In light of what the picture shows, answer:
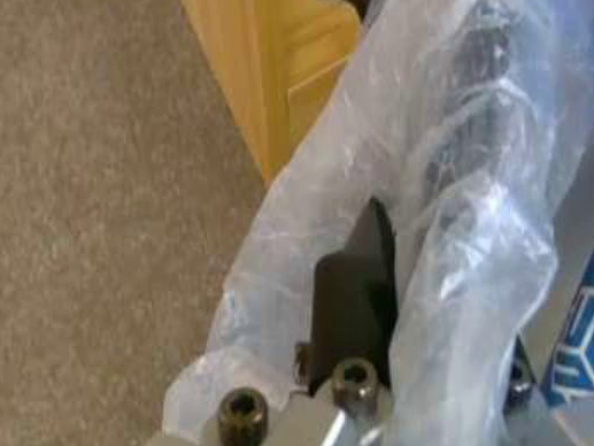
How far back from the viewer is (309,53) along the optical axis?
0.341 metres

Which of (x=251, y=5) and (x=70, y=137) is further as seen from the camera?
(x=70, y=137)

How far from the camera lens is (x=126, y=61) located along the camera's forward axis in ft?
1.516

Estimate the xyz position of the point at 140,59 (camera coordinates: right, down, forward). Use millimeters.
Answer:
(-124, -98, 462)

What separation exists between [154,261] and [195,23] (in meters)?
0.147

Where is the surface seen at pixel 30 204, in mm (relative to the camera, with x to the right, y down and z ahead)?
(-193, -10, 423)

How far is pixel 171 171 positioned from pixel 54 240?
0.089m

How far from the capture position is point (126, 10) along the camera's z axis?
47.9cm

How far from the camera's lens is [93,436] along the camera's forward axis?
36.3cm

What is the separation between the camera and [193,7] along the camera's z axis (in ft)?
1.439

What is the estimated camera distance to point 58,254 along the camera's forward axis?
40.8 centimetres

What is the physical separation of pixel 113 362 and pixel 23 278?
0.082 m

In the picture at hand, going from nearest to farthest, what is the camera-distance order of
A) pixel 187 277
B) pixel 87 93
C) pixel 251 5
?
pixel 251 5
pixel 187 277
pixel 87 93

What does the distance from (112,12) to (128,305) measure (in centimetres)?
19.7

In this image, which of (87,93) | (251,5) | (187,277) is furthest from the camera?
(87,93)

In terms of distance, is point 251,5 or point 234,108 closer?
point 251,5

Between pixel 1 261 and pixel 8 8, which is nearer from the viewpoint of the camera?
pixel 1 261

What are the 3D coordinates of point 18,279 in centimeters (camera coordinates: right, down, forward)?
(-19.2, 3.0, 40.2)

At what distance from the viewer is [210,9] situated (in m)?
0.389

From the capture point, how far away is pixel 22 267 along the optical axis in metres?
0.405

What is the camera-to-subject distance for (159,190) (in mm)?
422

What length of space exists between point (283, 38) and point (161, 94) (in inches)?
6.36

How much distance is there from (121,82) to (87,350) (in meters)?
0.164
